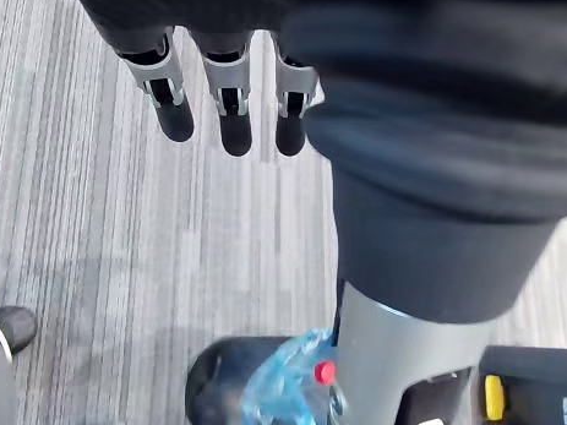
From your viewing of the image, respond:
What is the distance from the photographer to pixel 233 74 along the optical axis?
0.142 m

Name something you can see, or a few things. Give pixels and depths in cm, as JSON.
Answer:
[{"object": "small bin", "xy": [219, 387], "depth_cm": 54.8}]

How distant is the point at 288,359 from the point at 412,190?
388mm

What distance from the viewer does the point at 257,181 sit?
0.715m

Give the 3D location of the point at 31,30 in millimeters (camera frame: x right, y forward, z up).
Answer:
(-362, 555, 264)

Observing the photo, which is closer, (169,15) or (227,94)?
(169,15)

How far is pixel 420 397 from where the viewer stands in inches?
3.24

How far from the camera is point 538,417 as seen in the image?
100.6 centimetres

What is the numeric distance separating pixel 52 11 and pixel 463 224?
706 millimetres

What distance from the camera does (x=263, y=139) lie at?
740 mm

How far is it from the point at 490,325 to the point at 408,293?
2.2cm

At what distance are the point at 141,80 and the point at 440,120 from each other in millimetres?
117

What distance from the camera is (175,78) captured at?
145mm

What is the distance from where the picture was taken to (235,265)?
65.9cm

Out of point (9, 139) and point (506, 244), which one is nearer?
point (506, 244)

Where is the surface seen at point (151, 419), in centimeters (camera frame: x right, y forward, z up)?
(-18.5, 55.0, -29.2)

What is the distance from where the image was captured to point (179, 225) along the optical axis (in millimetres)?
615

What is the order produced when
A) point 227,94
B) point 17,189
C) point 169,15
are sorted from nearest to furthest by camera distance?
point 169,15, point 227,94, point 17,189
